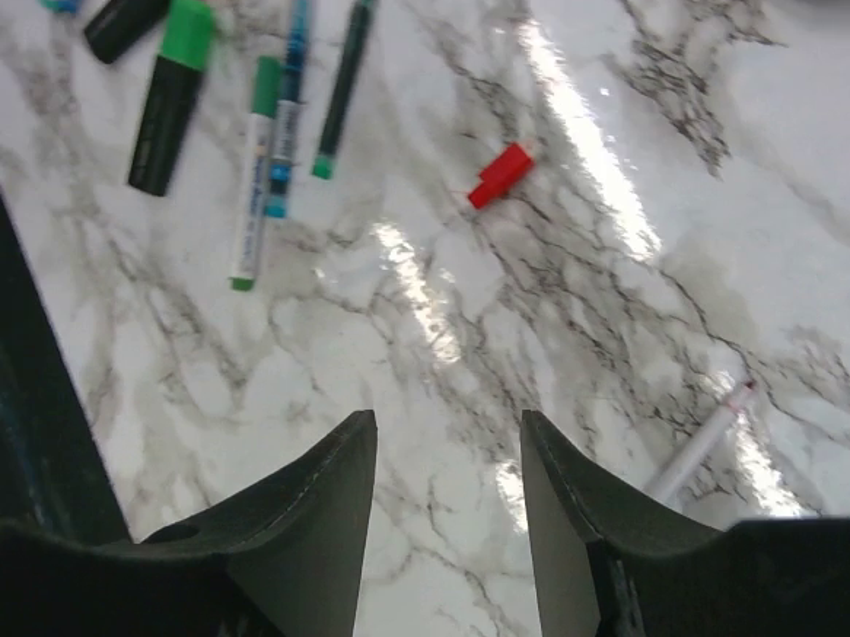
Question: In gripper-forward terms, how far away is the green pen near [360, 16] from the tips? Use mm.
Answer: approximately 228 millimeters

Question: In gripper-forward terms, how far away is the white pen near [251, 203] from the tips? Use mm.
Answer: approximately 172 millimeters

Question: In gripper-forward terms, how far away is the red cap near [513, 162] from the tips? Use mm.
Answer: approximately 146 millimeters

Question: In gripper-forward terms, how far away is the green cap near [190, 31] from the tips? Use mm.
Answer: approximately 243 millimeters

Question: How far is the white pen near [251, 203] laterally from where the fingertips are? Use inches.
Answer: left: 4.3 inches

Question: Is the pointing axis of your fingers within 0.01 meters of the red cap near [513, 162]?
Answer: no

